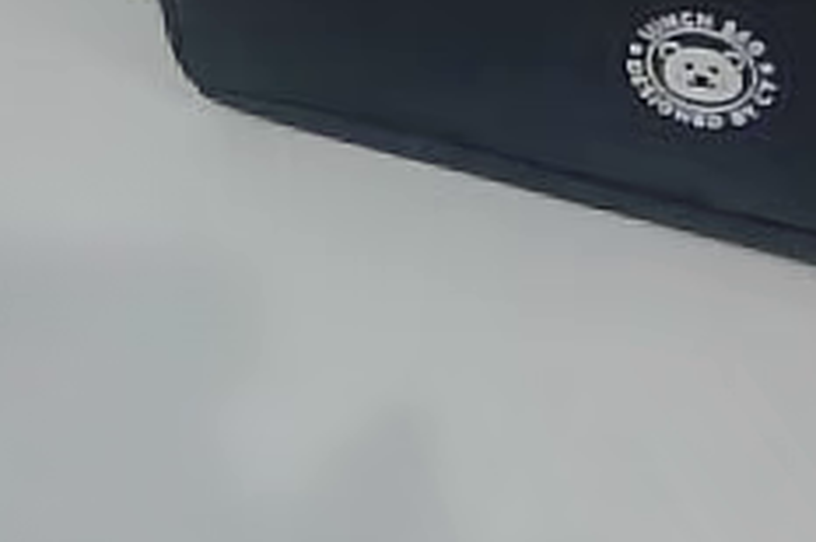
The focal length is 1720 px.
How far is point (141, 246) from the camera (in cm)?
44.3
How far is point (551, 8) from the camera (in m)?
0.389
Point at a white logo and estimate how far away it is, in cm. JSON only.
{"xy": [695, 68], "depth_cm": 38.8}
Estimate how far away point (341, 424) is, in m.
0.410
